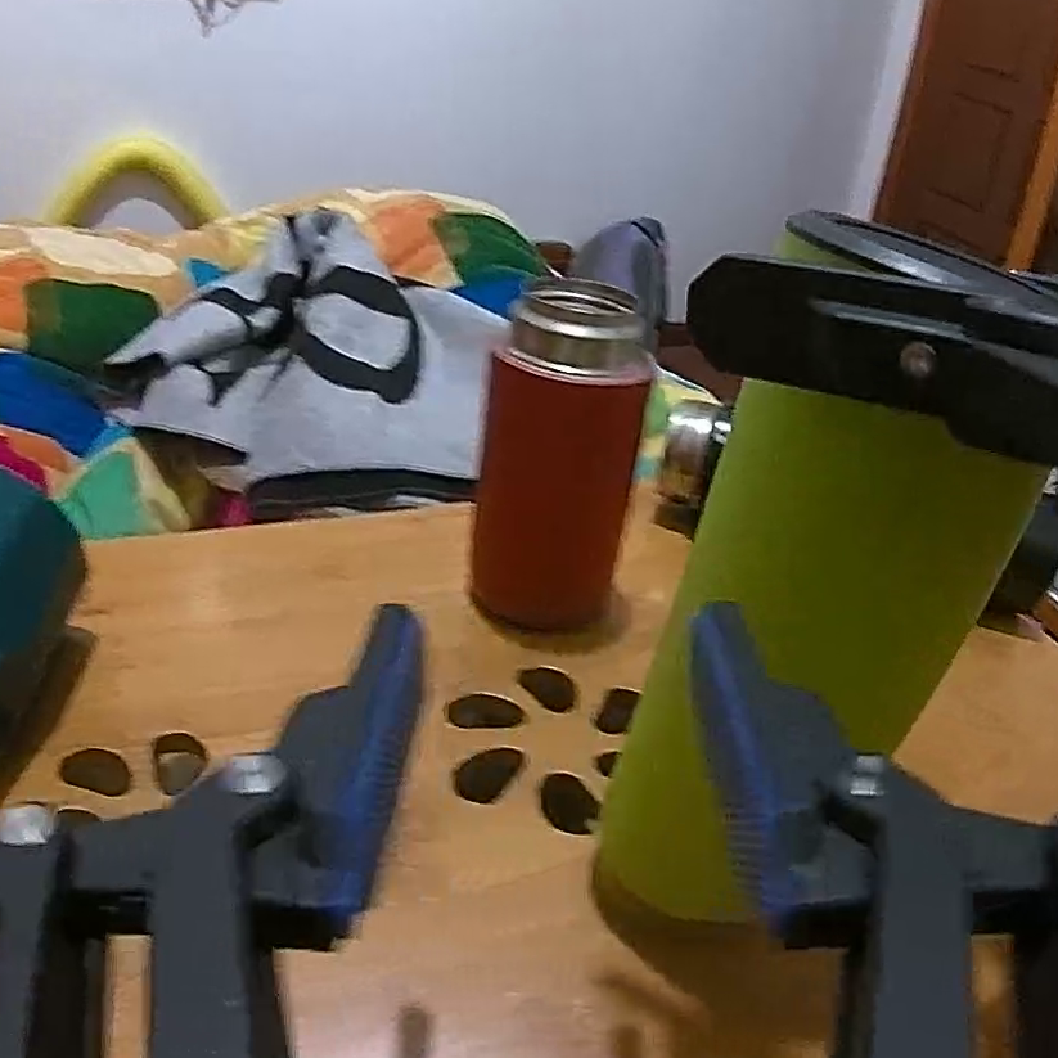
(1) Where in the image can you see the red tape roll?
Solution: I don't see a red tape roll.
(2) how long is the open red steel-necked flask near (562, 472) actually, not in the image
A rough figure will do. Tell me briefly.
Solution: 5 inches end to end.
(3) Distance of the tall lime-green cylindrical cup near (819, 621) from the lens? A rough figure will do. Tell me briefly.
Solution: I'd say 5 inches.
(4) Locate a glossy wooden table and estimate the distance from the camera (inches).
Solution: (509, 1048), 6 inches
